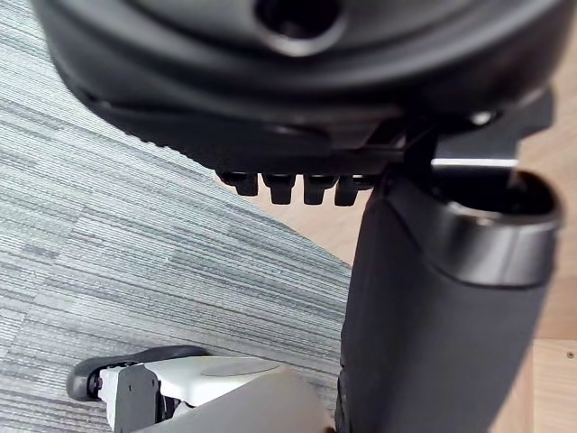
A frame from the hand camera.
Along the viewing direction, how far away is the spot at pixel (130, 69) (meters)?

Approx. 0.041 m

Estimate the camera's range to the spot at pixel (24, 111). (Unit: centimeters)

Approx. 43.8 cm

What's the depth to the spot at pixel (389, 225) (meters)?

Approx. 0.059 m

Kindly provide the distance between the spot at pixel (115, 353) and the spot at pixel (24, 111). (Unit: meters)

Approx. 0.423 m

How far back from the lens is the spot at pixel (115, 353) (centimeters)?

Approx. 40.4 cm

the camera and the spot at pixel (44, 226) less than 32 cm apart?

No

